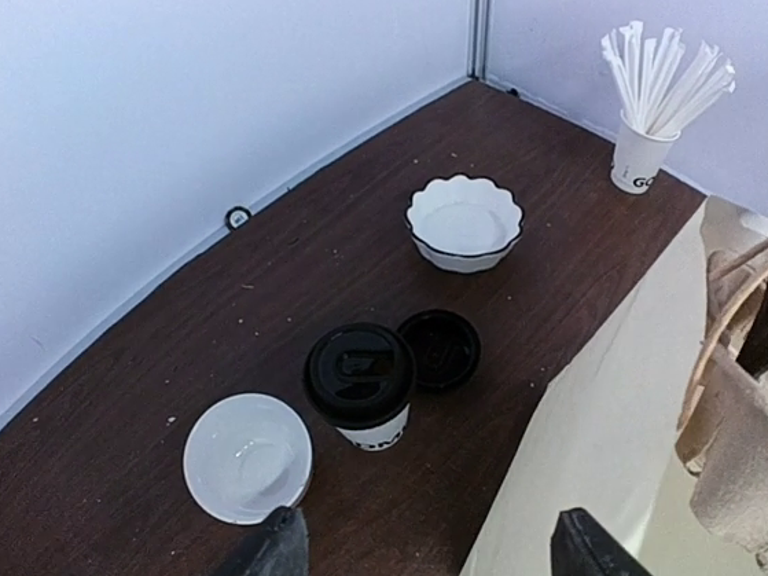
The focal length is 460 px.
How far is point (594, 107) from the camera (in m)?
0.754
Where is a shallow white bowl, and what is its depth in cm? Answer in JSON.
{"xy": [245, 457], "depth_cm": 39.2}
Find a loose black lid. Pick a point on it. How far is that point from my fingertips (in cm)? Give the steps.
Where the fingertips would meet: at (430, 533), depth ~ 9.3 cm
Loose black lid: at (441, 351), depth ~ 47.1 cm
Ahead = object depth - fingertip depth = 47.1 - 9.3 = 37.8 cm
Right of the fingertips ~ 1.5 cm
Down from the fingertips ~ 0.5 cm
Total distance = sqrt(ahead**2 + right**2 + down**2) = sqrt(37.8**2 + 1.5**2 + 0.5**2) = 37.8 cm
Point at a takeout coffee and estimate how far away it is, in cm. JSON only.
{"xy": [360, 388], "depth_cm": 32.7}
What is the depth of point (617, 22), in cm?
60.9
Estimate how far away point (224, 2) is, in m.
0.426
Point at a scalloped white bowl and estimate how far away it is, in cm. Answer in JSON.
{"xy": [465, 222], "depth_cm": 57.5}
